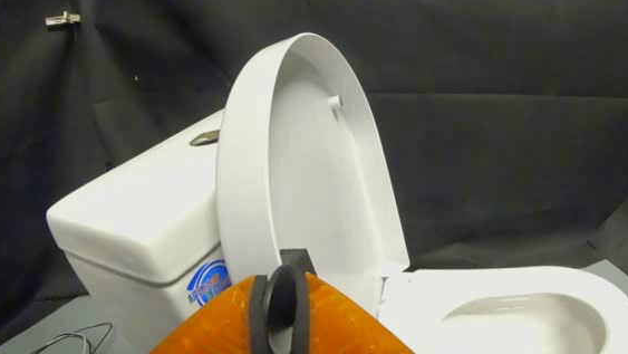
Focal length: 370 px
How far back from the lens is point column 87, row 37? Reply in plain English. It's 29.9 inches away.
Give me the depth of the tank near column 139, row 228. Reply in plain English. It's 6.7 inches away.
Looking at this photo, what's the depth of point column 535, row 170? Reply in plain English. Point column 535, row 170 sits about 30.8 inches away.
Need depth of point column 214, row 318 from the camera. Reply in plain English. 4.4 inches, roughly.
Checking: how far is point column 502, row 101 from my camera right now? Reply in plain English. Around 28.1 inches.
Let me know the depth of point column 100, row 236. Reply in plain English. 6.8 inches.
